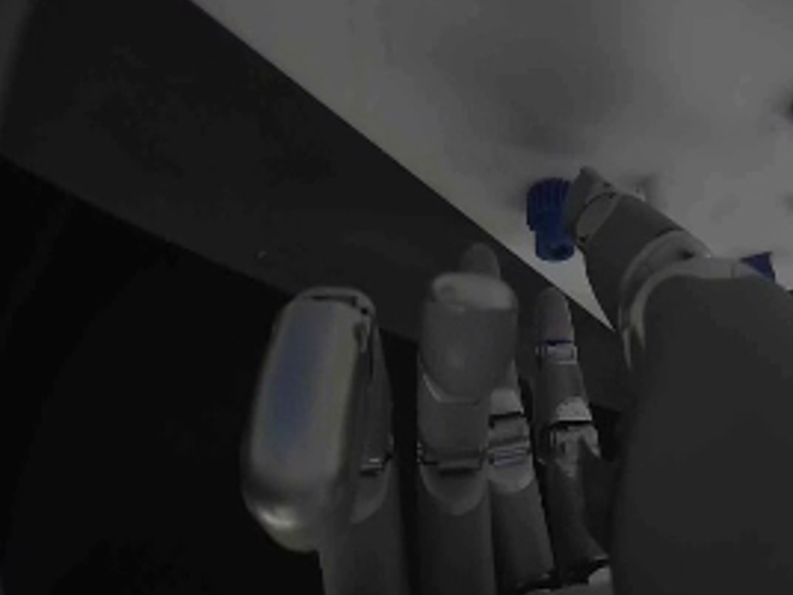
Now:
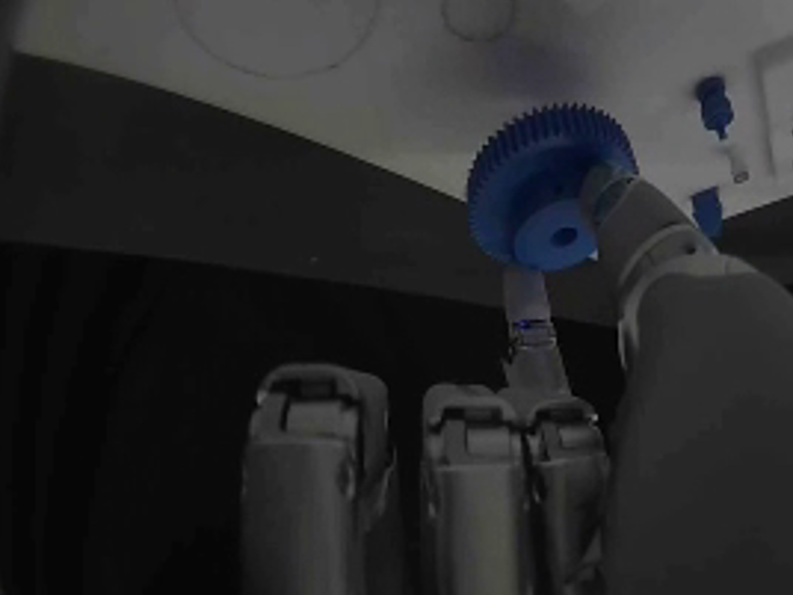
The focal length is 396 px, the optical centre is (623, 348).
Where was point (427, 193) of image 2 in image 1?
[409, 185]
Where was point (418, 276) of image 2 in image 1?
[391, 307]
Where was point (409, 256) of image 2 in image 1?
[381, 276]
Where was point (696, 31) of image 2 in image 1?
out of view
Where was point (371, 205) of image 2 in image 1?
[334, 187]
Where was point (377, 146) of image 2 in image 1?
[346, 84]
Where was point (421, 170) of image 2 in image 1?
[404, 142]
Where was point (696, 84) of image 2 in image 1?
out of view
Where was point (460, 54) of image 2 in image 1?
out of view
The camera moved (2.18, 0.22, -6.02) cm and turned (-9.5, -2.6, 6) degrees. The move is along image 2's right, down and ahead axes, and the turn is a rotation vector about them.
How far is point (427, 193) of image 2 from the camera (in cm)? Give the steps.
In image 1: (409, 185)
Lens distortion: too large to triangulate
Depth ≈ 19.0 cm
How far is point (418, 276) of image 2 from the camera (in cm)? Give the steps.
In image 1: (391, 307)
Lens distortion: too large to triangulate
Depth ≈ 29.2 cm
